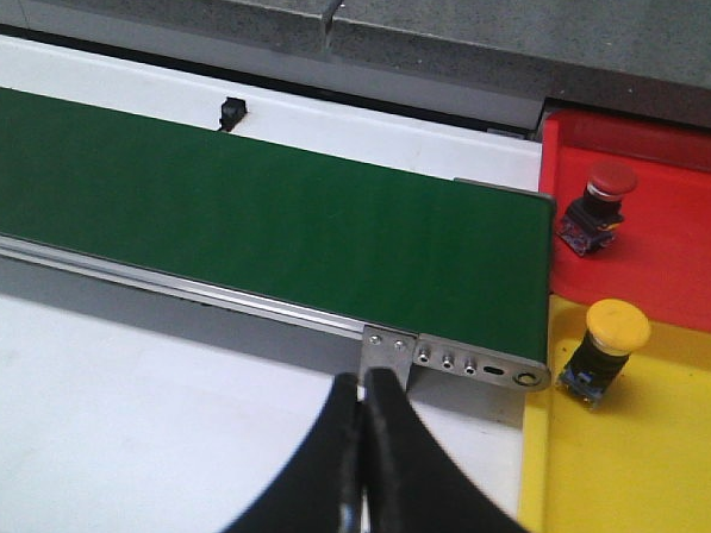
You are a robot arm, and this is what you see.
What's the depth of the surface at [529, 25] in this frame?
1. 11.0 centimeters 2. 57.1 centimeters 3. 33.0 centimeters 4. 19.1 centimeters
2.
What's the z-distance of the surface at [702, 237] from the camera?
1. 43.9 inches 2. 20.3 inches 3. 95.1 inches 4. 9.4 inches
2.
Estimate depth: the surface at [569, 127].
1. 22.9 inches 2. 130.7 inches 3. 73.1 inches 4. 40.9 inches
1.
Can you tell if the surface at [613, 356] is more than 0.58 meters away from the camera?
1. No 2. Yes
1.
